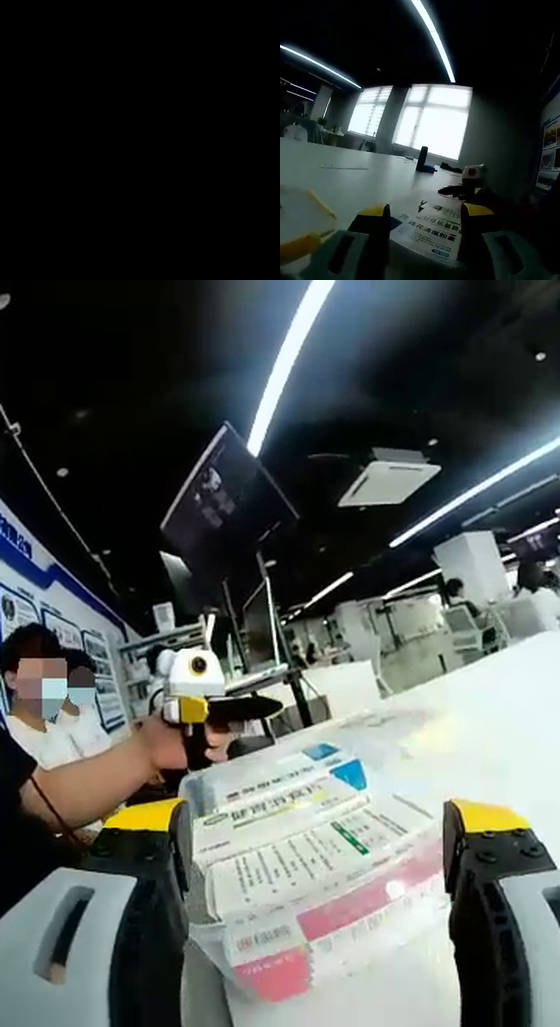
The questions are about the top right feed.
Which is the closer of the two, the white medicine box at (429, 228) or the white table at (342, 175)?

the white medicine box

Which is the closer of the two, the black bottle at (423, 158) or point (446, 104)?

the black bottle at (423, 158)

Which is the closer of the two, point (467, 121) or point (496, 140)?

point (496, 140)

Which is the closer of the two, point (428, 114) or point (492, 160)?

point (492, 160)

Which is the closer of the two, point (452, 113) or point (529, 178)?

point (529, 178)

